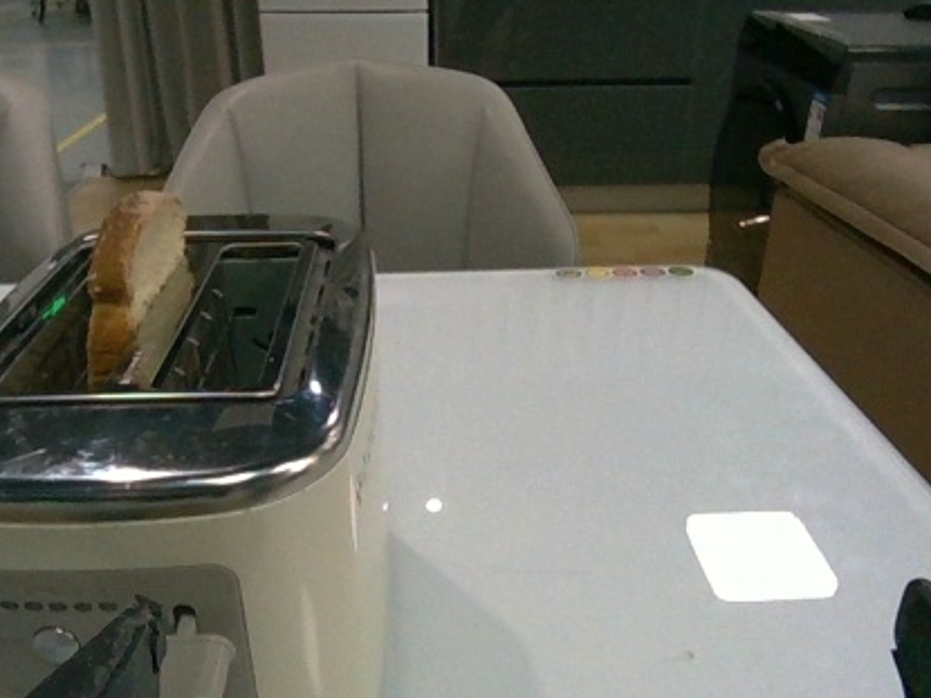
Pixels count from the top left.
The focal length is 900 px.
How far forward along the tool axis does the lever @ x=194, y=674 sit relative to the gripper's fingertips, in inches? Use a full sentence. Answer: Along where the gripper points, the separation between its tips and the lever @ x=194, y=674 is 4.1 inches.
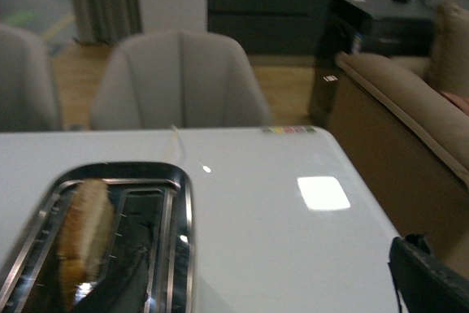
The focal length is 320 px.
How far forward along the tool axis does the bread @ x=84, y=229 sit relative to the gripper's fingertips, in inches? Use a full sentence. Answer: Along where the gripper points, the separation between its tips and the bread @ x=84, y=229 is 4.8 inches.
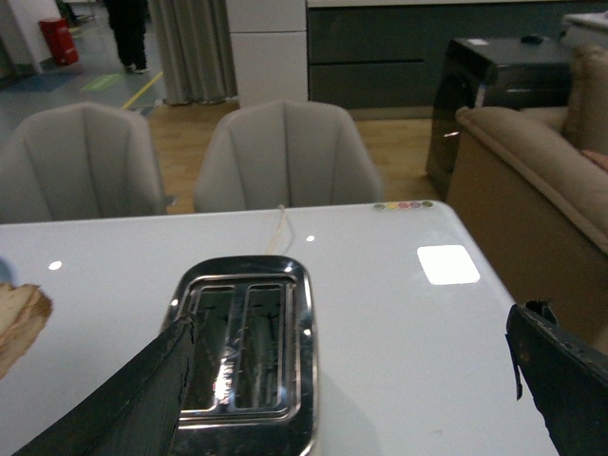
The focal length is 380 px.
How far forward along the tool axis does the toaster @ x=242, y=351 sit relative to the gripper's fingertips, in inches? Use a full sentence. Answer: Along where the gripper points, the separation between its tips and the toaster @ x=242, y=351 is 7.0 inches.
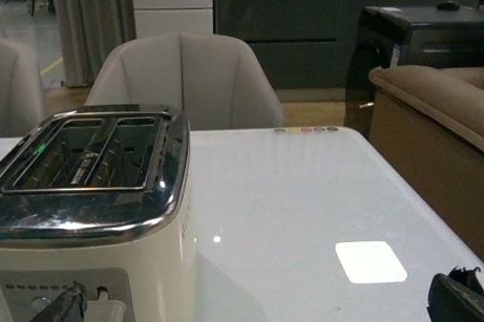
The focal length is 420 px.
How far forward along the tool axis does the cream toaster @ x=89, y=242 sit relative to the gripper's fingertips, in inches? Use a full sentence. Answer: Along where the gripper points, the separation between its tips and the cream toaster @ x=89, y=242 is 4.9 inches.
